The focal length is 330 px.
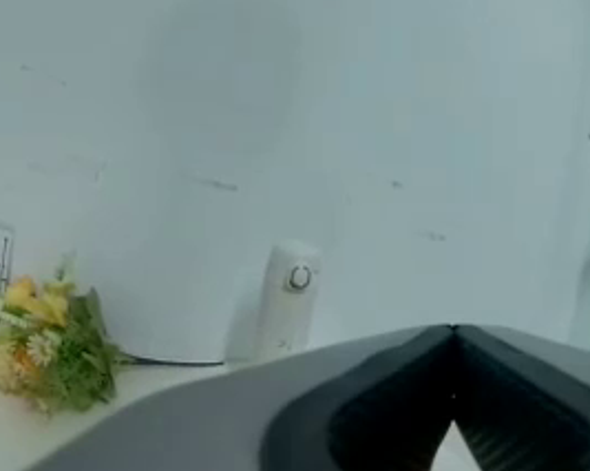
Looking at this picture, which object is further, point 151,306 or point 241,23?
point 151,306

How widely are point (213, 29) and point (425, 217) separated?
43.6cm

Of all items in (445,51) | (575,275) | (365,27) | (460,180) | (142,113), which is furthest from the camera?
(575,275)

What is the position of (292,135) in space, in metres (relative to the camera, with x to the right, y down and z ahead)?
(-0.008, -0.134, 0.462)

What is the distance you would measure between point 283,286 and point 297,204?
144 millimetres

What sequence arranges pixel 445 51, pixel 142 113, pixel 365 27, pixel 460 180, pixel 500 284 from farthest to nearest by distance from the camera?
1. pixel 500 284
2. pixel 460 180
3. pixel 445 51
4. pixel 365 27
5. pixel 142 113

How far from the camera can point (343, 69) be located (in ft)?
1.500

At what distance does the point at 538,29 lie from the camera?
539 mm

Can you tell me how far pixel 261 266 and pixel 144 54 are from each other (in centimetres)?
30.4

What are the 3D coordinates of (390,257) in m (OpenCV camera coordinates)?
(0.153, 0.040, 0.550)

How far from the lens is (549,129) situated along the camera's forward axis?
0.612m

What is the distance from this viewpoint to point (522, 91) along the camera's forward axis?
564mm

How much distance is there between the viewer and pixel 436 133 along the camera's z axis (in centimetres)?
52.3

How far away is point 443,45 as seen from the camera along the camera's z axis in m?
0.487

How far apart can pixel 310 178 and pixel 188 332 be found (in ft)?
0.867

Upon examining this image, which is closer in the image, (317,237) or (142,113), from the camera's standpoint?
(142,113)

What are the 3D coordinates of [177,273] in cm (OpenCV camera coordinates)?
(-14.9, 4.9, 46.0)

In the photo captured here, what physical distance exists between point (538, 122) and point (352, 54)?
1.636 feet

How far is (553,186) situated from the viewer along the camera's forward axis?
655 mm

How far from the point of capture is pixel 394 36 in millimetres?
462

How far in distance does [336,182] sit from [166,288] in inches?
10.54

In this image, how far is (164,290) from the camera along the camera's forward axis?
459mm

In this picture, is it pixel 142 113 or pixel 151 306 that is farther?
pixel 151 306
